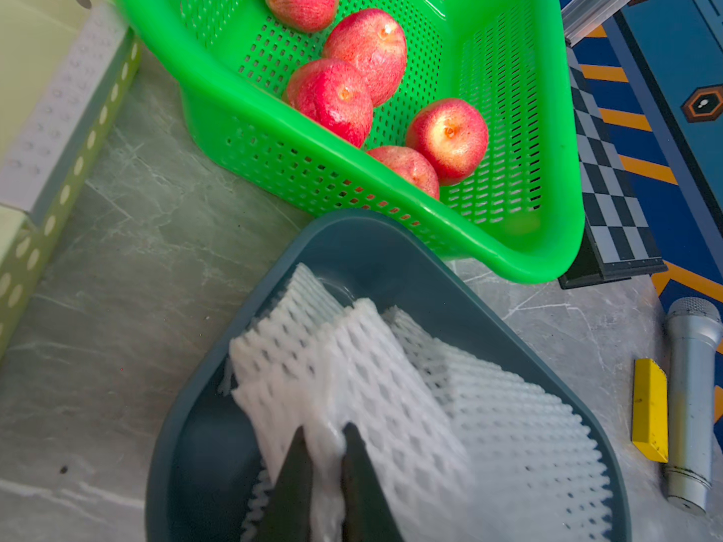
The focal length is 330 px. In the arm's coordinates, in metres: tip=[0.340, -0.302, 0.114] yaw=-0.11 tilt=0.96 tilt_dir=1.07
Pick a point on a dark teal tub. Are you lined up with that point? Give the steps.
Dark teal tub: pixel (379, 249)
Spot straight below the gripper: (328, 442)
Offset right in the picture: about 0.054 m
Offset up in the picture: about 0.082 m
Picture right, in the arm's axes = (cos(yaw), sin(yaw)) = (cos(-0.11), sin(-0.11)) = (0.994, -0.110)
Picture up, in the arm's axes = (-sin(yaw), cos(yaw)) = (0.110, 0.994)
Move = offset right * picture right + offset up * picture up = 0.054 * (0.994, -0.110) + 0.082 * (0.110, 0.994) = (0.063, 0.076) m
Goal = tip + move = (0.340, -0.302) + (0.063, 0.076) = (0.403, -0.226) m
Distance to move = sqrt(0.063^2 + 0.076^2) = 0.099 m
Lined up (within 0.02 m)? 0.099 >= 0.02, so no
